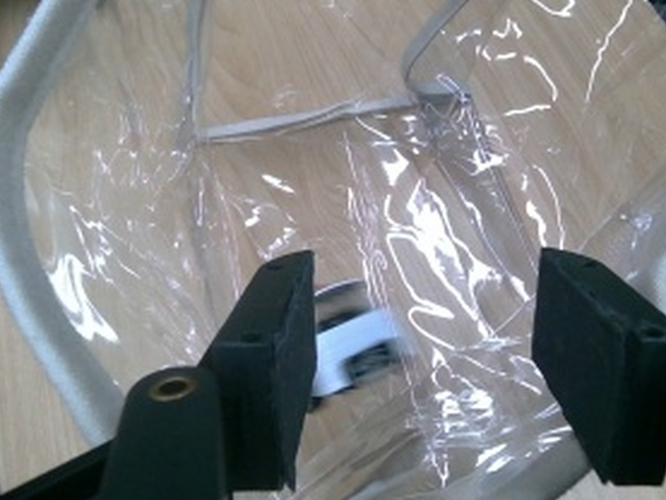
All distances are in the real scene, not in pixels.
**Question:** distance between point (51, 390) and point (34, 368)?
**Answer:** approximately 1.5 cm

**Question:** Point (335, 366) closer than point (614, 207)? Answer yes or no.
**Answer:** yes

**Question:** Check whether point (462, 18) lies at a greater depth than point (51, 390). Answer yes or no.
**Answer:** yes

